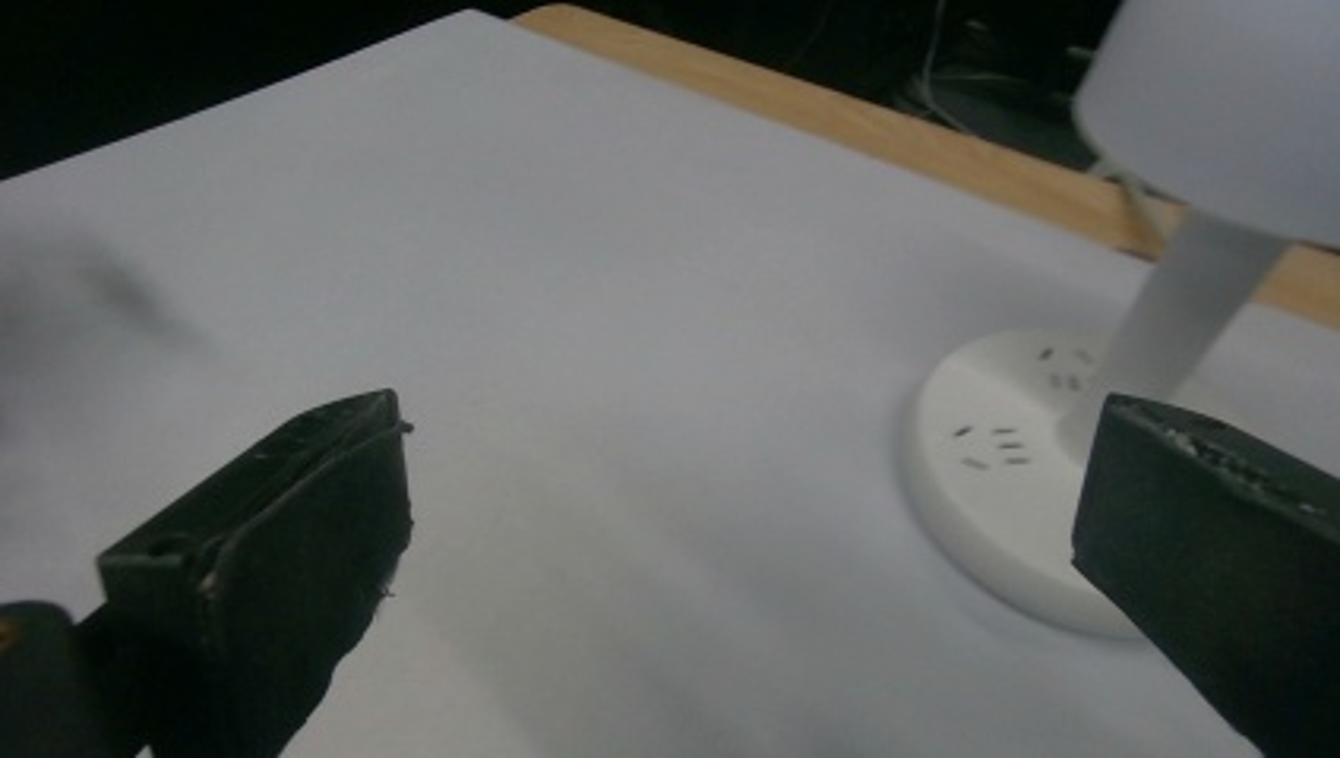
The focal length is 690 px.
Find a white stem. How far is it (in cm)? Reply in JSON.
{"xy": [1221, 257], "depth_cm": 16.9}
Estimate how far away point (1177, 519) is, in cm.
7.3
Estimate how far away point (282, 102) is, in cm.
48.1
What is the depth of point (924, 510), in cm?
24.0
